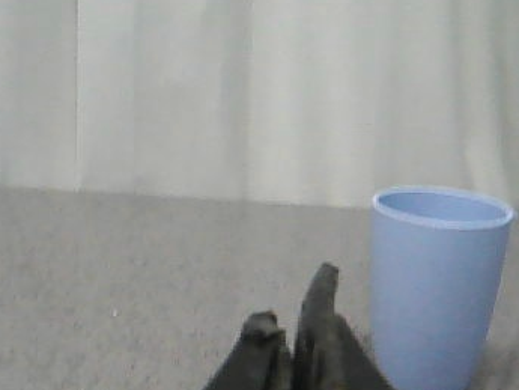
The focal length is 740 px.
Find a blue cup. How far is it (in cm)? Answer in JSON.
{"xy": [441, 238], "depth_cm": 38.2}
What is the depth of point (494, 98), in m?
0.79
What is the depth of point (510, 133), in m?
0.80
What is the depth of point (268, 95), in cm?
79.2
